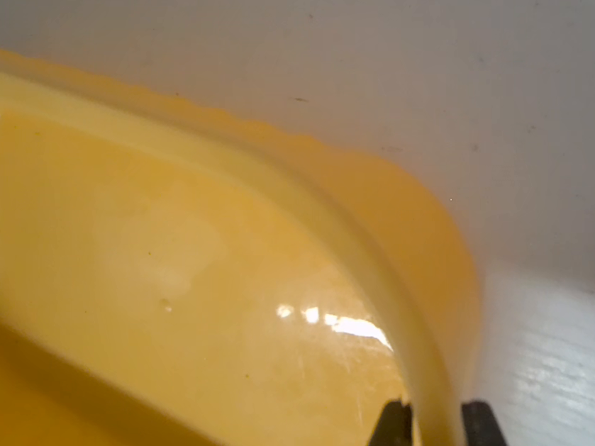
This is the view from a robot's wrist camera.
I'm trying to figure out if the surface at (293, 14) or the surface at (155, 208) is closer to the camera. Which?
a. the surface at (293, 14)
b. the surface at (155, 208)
a
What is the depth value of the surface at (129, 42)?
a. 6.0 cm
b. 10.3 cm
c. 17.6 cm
c
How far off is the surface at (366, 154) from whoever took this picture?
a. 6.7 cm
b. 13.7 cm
b
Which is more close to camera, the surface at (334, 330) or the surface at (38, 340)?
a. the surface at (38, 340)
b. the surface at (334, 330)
b
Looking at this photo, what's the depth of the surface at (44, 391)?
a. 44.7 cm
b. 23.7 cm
b
